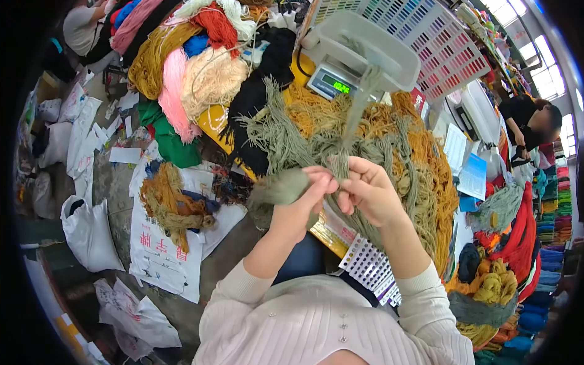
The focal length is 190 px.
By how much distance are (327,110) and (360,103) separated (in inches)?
3.38

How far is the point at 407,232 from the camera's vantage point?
0.228 m

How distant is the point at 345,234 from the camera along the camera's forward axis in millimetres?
441

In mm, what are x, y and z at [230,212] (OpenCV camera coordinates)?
(-330, 159, 968)

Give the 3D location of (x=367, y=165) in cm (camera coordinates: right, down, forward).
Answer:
(9.8, -2.2, 23.4)

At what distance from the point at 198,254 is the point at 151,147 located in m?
0.714

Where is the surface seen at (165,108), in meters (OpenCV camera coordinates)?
(-0.330, -0.188, 0.385)

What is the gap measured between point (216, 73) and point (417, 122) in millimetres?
534

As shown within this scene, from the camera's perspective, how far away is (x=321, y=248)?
20.25 inches

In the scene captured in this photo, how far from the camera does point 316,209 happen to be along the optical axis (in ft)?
0.879

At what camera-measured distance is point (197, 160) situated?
70.8 cm

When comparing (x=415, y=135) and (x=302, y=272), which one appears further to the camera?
(x=302, y=272)

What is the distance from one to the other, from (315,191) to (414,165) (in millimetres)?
320

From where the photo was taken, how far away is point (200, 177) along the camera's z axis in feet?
3.194

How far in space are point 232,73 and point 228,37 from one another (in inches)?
3.83

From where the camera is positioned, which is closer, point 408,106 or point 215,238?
point 408,106

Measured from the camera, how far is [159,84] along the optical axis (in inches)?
12.12

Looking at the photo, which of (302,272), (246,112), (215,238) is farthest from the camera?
(215,238)

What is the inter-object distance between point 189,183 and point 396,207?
1.004 meters

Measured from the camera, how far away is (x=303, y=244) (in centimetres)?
48.1

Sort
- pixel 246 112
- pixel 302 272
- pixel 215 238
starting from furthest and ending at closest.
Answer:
1. pixel 215 238
2. pixel 302 272
3. pixel 246 112

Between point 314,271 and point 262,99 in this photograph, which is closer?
point 262,99

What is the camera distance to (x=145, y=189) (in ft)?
2.964
